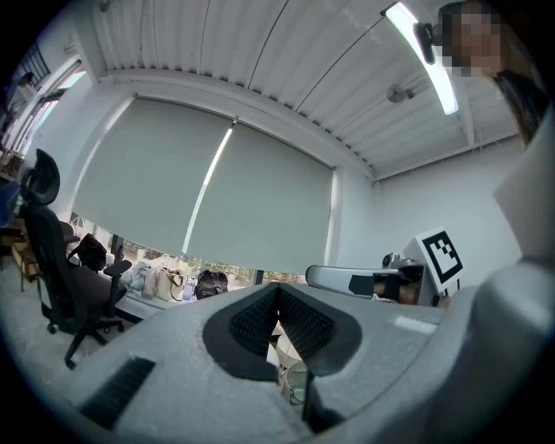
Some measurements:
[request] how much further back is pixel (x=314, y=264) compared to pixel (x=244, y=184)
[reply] ~0.25 meters.
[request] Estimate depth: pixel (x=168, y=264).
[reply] ~1.28 meters.
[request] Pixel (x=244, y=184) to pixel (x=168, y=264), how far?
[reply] ~1.36 meters.
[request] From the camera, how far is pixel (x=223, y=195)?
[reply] ~1.35 meters.
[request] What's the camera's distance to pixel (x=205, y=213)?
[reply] ~1.25 meters.
